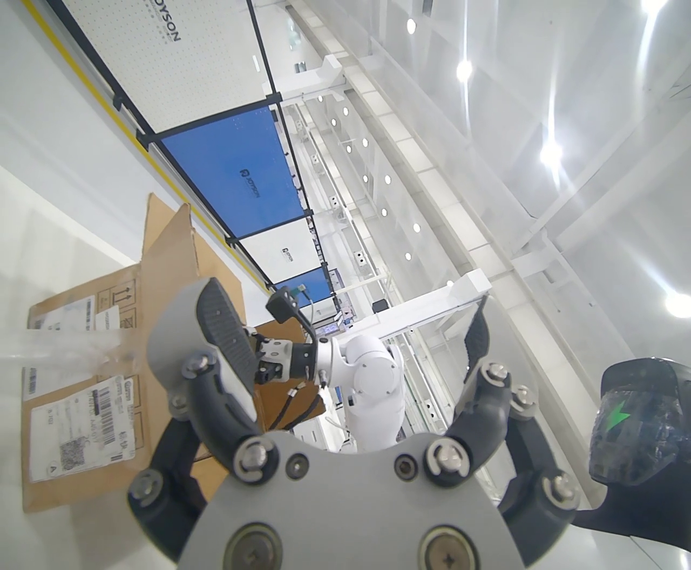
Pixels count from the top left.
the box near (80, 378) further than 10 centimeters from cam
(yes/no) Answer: Yes.
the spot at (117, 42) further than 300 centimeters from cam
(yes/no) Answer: No.
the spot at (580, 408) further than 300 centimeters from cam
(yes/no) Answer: Yes.
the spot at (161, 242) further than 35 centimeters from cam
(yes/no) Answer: No.
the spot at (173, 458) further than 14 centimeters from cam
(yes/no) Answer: No.
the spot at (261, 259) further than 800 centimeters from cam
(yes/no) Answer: No.
